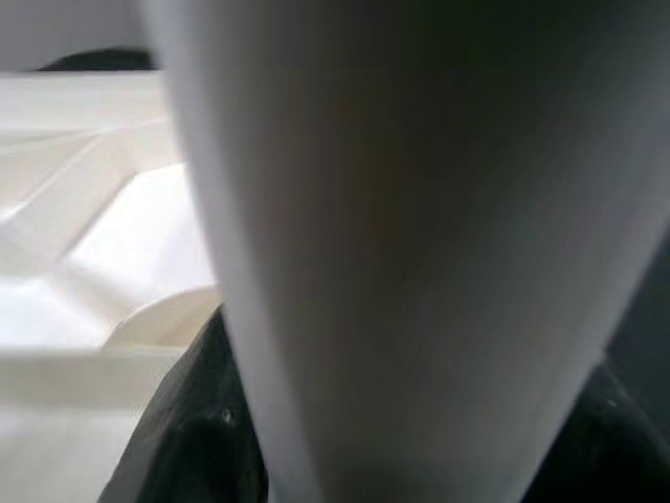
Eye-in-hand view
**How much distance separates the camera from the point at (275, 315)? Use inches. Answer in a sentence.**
I'd estimate 2.4 inches.

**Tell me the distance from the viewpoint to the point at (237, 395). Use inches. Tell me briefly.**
Roughly 2.4 inches.

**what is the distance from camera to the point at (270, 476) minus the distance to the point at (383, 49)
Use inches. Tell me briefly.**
by 1.0 inches

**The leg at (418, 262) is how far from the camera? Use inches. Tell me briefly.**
Roughly 2.1 inches.

